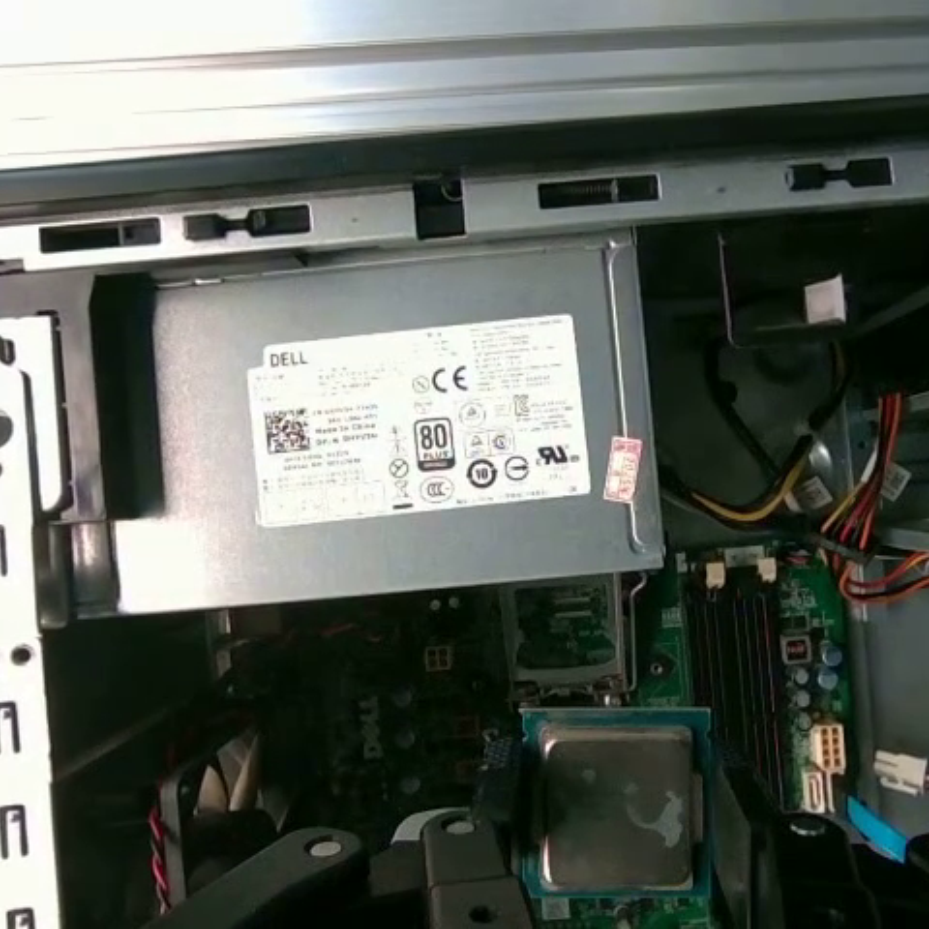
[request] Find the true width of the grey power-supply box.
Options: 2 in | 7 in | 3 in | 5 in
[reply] 3 in
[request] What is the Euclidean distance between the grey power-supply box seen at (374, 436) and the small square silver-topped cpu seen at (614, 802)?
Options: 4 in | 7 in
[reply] 4 in
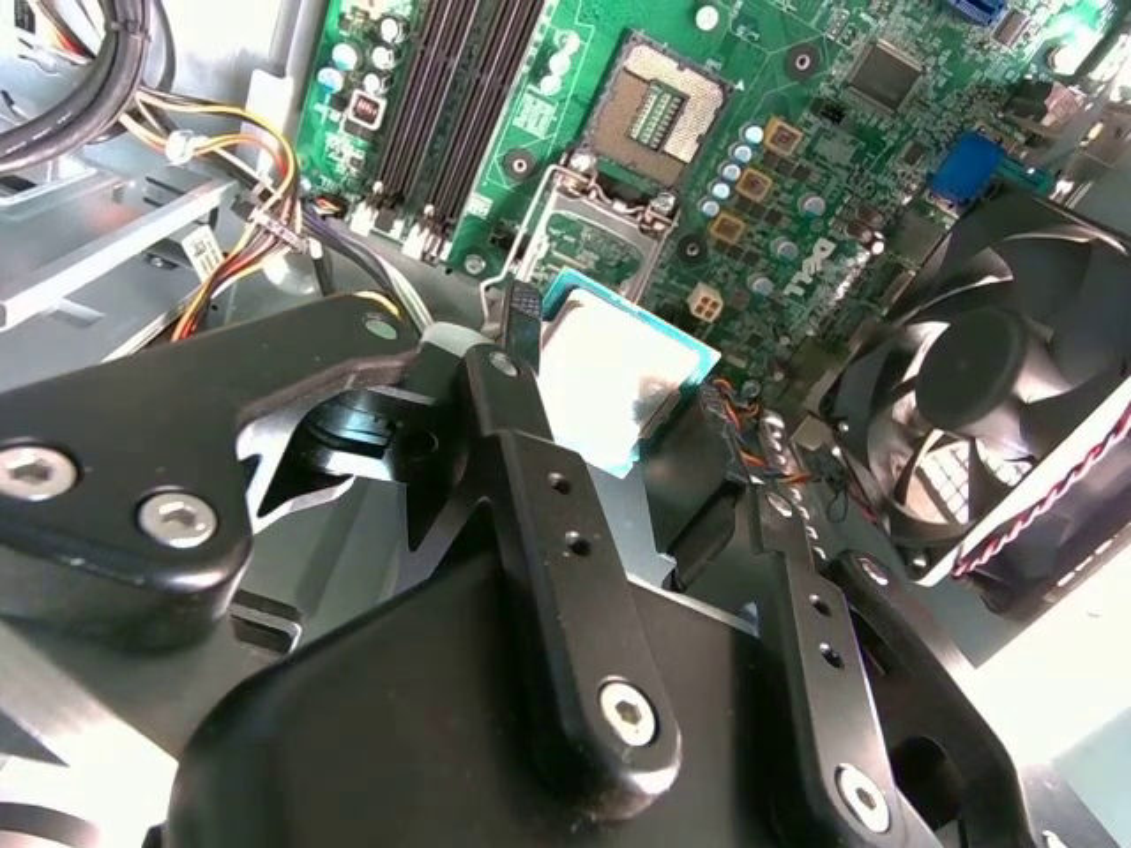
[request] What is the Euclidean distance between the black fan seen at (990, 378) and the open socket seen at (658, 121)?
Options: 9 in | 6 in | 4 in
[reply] 6 in
